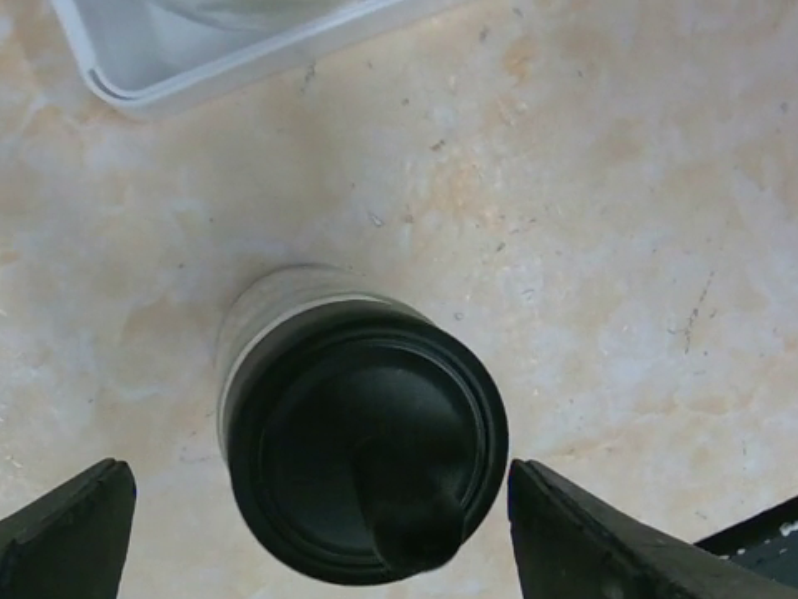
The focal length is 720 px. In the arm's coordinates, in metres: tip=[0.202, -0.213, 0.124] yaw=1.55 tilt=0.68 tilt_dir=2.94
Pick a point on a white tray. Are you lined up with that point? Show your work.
White tray: pixel (142, 40)
Where the gripper would land if it went straight down: (316, 473)
Error right in the picture ≈ -0.040 m
Error up in the picture ≈ 0.109 m
Picture right, in the arm's axes = (cos(yaw), sin(yaw)) = (cos(1.55), sin(1.55)) = (0.021, 1.000)
Picture up, in the arm's axes = (-sin(yaw), cos(yaw)) = (-1.000, 0.021)
Move = error right · picture right + error up · picture up = -0.040 · (0.021, 1.000) + 0.109 · (-1.000, 0.021) = (-0.110, -0.038) m
Target = tip + move = (0.202, -0.213) + (-0.110, -0.038) = (0.092, -0.251) m
Distance to move = √((-0.110)² + (-0.038)²) = 0.116 m
Lined up (within 0.02 m)? 0.116 ≥ 0.02, so no
